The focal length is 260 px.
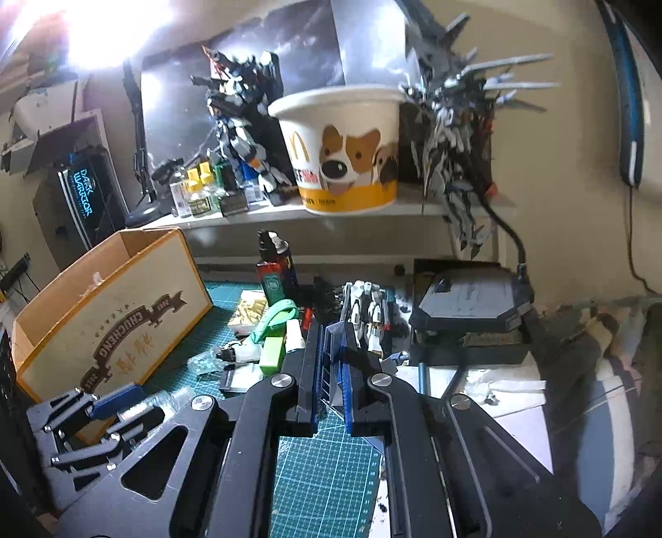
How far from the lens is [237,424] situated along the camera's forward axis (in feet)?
0.188

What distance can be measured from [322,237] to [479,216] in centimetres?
27.3

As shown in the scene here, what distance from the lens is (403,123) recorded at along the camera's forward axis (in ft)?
0.917

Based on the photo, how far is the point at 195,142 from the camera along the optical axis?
1.453ft

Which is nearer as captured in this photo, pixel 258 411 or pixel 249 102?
pixel 258 411

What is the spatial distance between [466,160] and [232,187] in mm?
328

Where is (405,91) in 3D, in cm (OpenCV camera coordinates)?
(8.7, -20.0, 23.2)

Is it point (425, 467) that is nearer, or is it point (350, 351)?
point (425, 467)

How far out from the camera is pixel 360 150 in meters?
0.252

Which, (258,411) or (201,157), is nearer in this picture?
(258,411)

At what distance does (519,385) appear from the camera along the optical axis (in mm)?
202

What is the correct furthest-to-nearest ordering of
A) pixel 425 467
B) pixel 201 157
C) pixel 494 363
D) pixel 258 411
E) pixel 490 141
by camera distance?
pixel 201 157
pixel 490 141
pixel 494 363
pixel 258 411
pixel 425 467

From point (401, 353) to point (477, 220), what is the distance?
0.615ft

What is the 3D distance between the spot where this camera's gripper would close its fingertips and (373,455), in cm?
15.6

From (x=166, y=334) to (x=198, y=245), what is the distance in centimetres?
27.0

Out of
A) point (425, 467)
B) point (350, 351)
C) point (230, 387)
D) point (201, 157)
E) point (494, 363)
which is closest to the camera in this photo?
point (425, 467)

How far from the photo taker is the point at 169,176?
1.352ft

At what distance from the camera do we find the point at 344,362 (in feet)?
0.297

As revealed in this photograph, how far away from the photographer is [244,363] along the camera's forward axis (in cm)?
28.9

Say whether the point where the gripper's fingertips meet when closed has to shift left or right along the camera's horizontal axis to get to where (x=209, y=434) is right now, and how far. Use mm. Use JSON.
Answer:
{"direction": "left", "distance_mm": 34}

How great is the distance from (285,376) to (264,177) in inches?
13.83

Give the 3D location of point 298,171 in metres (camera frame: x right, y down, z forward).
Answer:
(-0.036, -0.115, 0.295)

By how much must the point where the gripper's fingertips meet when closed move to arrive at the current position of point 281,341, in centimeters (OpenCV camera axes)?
(-5.9, 5.5, 17.2)

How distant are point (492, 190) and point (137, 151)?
28.46 inches

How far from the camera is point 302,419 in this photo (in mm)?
66

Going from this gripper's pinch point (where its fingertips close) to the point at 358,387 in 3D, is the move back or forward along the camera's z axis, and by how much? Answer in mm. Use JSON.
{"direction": "back", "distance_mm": 52}

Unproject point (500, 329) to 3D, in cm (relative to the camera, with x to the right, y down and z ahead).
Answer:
(16.5, 6.1, 20.1)
